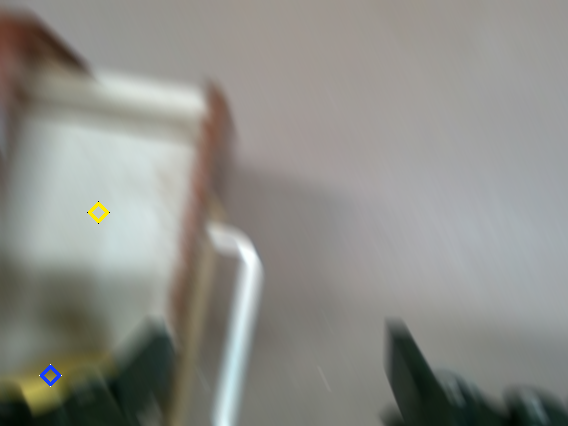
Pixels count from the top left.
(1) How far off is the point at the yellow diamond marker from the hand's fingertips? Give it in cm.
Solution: 17 cm
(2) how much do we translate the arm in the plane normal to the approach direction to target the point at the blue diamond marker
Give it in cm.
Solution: left: 14 cm, down: 4 cm
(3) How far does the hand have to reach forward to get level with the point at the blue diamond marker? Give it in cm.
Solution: 5 cm
